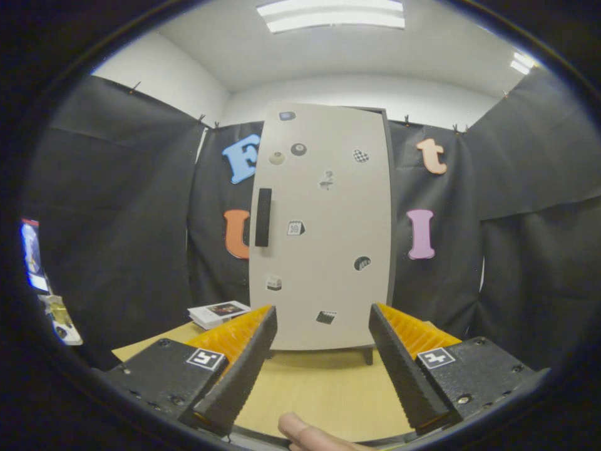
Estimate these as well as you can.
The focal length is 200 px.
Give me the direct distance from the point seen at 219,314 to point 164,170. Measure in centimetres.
Looks like 96.2 cm.
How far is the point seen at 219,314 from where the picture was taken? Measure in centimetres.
73.3 cm, roughly.
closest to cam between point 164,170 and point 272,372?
It's point 272,372.
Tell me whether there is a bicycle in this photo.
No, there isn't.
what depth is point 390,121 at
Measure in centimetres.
Roughly 105.1 cm.
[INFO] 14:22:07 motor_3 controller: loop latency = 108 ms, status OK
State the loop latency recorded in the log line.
The recorded loop latency is 108 ms.
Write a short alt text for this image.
Fisheye view past two gripper jaws of a pale, sticker-covered cabinet in front of black drapes with colourful letters.
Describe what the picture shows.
A gripper with orange and black jaws faces a pale cabinet dotted with stickers, standing on a light wooden surface with large coloured letters on the black curtains behind it.
